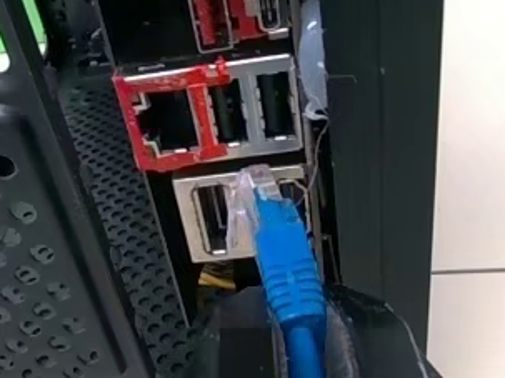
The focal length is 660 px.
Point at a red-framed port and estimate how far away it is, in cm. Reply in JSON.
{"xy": [169, 122], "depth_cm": 12.1}
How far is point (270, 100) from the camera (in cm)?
11.7
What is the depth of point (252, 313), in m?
0.081
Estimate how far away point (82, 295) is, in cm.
14.2
